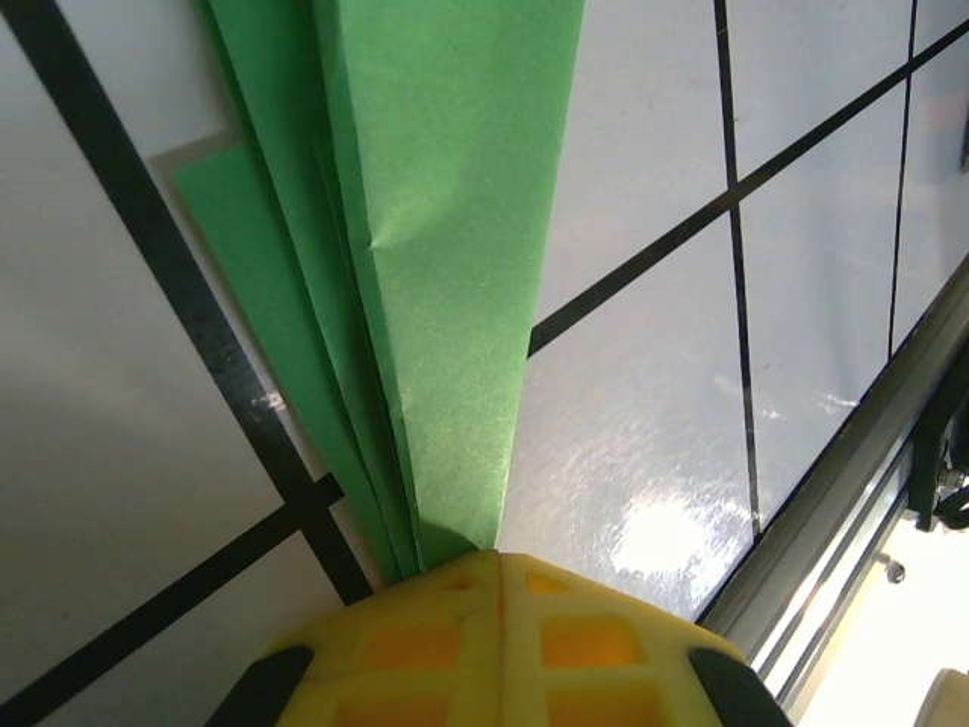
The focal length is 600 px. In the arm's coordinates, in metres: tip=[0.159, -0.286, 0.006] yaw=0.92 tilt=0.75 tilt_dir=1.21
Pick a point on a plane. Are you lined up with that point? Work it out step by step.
Plane: at (439, 273)
Where the gripper would land, going straight down: (484, 581)
Gap right in the picture ~ -0.012 m
Gap up in the picture ~ 0.050 m
Picture right, in the arm's axes = (cos(yaw), sin(yaw)) = (cos(0.92), sin(0.92)) = (0.606, 0.796)
Picture up, in the arm's axes = (-sin(yaw), cos(yaw)) = (-0.796, 0.606)
Move = gap right * picture right + gap up * picture up = -0.012 * (0.606, 0.796) + 0.050 * (-0.796, 0.606) = (-0.047, 0.021) m
Target = tip + move = (0.159, -0.286) + (-0.047, 0.021) = (0.112, -0.265) m
Distance to move = sqrt((-0.047)**2 + 0.021**2) = 0.051 m
Lined up (within 0.02 m)? 0.051 >= 0.02, so no
